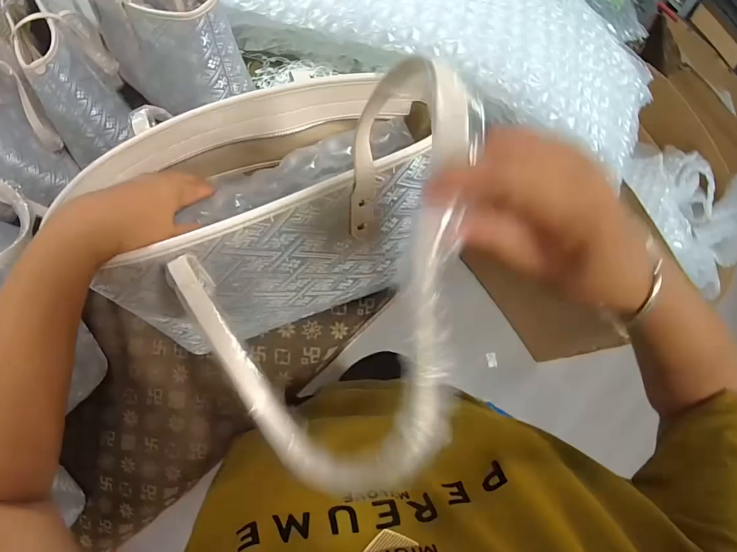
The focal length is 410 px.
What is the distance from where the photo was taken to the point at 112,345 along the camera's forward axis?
1.506ft

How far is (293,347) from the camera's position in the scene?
0.493m

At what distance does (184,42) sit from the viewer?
35.2cm

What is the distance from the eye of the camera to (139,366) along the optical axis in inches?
18.03

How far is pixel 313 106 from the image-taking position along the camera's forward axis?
31.8 centimetres

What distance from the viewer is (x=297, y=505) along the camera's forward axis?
0.647 feet

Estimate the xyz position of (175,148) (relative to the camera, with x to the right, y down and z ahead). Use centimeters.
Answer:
(-15.3, -11.2, 29.8)

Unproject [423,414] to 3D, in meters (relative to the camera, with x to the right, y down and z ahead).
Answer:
(0.025, 0.057, 0.164)

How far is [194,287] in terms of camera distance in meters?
0.236

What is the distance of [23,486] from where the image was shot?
5.43 inches

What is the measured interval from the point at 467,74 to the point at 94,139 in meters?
0.512

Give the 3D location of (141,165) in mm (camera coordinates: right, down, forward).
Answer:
(-181, -98, 288)

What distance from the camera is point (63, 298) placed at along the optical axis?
0.182 metres
